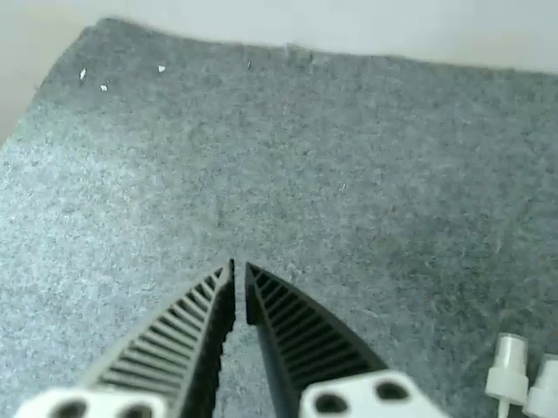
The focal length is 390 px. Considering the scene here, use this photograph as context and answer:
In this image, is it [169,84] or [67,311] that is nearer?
[67,311]

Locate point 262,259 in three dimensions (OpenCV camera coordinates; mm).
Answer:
(-13, 42, 346)

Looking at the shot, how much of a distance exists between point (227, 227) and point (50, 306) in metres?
0.174

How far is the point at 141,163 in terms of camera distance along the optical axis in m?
0.420

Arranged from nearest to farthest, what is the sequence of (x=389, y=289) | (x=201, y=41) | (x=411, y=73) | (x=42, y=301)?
(x=389, y=289)
(x=42, y=301)
(x=411, y=73)
(x=201, y=41)

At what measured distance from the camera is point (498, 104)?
0.386 metres

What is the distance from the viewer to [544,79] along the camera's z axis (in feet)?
1.284

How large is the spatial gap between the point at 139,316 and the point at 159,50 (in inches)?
13.21

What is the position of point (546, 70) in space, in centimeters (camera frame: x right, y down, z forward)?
(27.2, -14.3, 39.8)

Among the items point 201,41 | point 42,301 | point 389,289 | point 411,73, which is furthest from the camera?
point 201,41

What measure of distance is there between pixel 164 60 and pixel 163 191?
0.625 feet

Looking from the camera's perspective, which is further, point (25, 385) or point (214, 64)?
point (214, 64)

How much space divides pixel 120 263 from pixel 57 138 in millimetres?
194

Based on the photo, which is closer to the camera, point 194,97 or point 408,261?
point 408,261

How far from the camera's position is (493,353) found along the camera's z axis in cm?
28.5

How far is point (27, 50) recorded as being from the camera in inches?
24.20

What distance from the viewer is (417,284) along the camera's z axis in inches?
12.43

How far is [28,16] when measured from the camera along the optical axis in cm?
54.7

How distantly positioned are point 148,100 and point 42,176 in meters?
0.143

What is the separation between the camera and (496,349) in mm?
285

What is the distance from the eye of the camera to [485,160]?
1.178ft

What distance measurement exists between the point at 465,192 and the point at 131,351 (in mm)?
330

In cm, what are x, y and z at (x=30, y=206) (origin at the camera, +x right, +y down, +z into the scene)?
(-26.1, -0.5, 41.6)
